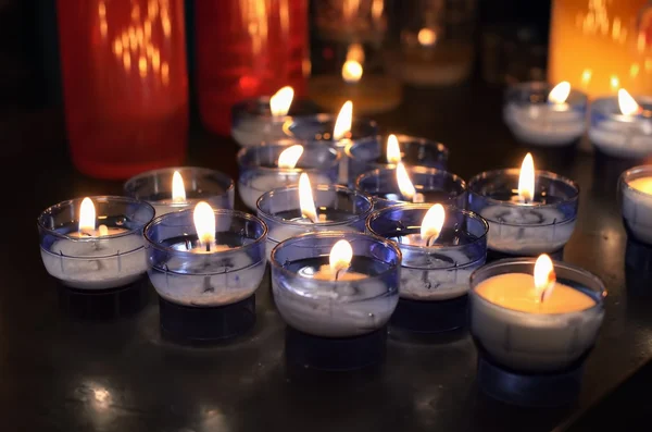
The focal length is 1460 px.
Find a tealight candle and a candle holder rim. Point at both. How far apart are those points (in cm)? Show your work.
Tealight candle: at (534, 328), depth: about 55.3 cm
Candle holder rim: at (533, 262), depth: about 60.3 cm
Gap in the image plane: about 2.4 cm
Depth gap = 60.3 - 55.3 = 5.0 cm
Straight-line distance = sqrt(gap in the image plane^2 + depth gap^2) = sqrt(2.4^2 + 5.0^2) = 5.5 cm
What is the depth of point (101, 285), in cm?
64.2
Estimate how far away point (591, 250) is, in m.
0.698
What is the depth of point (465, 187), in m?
0.704
